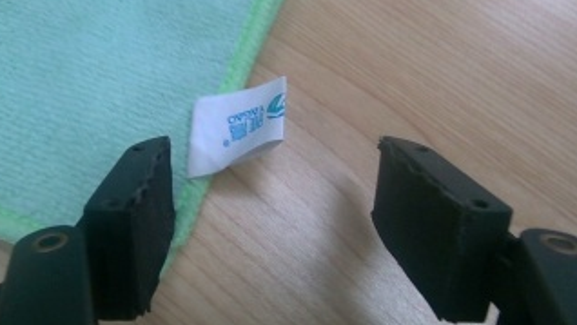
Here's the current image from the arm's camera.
To grasp the white care tag, what opening width is needed? -> 0.024 m
How far is the white care tag from me, looking through this camera? -> 0.101 m
